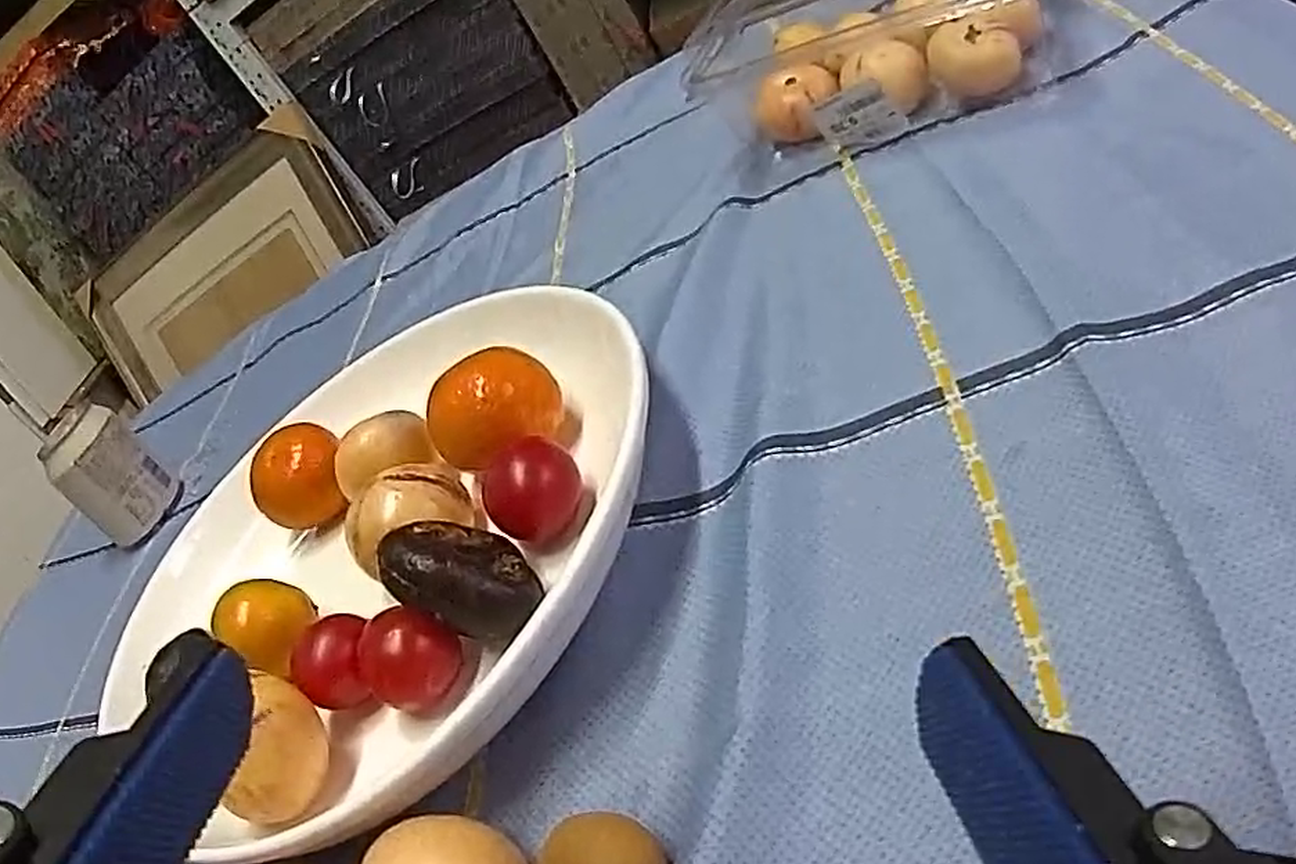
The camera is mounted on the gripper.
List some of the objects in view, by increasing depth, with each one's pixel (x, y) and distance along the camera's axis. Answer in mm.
brown round fruit: [281, 771], 213 mm
dark brown oval fruit: [478, 583], 226 mm
red cherry tomato: [409, 659], 227 mm
red cherry tomato: [324, 658], 244 mm
red cherry tomato: [532, 490], 251 mm
brown round fruit: [400, 496], 271 mm
brown round fruit: [261, 621], 273 mm
brown round fruit: [492, 398], 281 mm
brown round fruit: [378, 443], 302 mm
brown round fruit: [292, 482], 345 mm
white can: [93, 456], 478 mm

